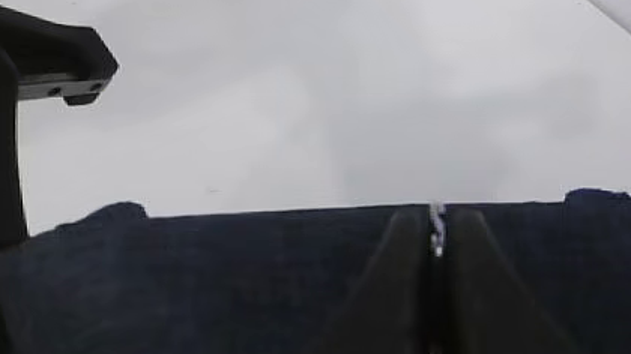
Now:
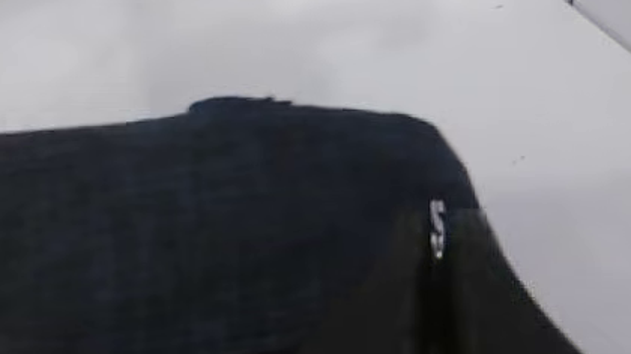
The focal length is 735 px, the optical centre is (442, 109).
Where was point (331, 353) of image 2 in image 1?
on the gripper
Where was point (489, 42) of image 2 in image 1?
out of view
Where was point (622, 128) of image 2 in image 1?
out of view
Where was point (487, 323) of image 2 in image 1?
on the gripper
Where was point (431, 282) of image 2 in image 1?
on the gripper
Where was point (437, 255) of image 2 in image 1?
on the gripper
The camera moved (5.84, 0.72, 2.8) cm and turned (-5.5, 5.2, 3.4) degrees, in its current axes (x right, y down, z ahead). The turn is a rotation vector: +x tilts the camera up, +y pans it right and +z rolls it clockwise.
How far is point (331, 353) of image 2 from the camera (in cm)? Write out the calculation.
Match in image 1: it moves with the camera, so can't triangulate
Depth by eye ≈ 8.0 cm
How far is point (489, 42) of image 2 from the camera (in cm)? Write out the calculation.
Match in image 1: out of view, so can't triangulate
Depth by eye ≈ 44.5 cm
